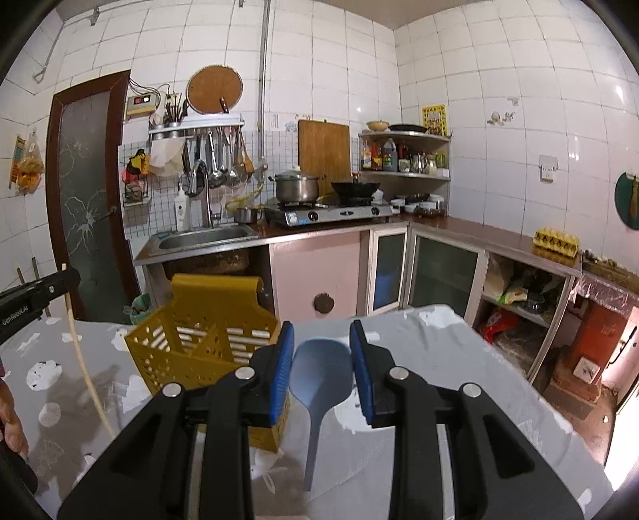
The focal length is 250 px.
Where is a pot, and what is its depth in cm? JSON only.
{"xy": [294, 187], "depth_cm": 125.8}
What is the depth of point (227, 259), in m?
1.072
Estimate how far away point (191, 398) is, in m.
0.061
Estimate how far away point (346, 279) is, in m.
1.441
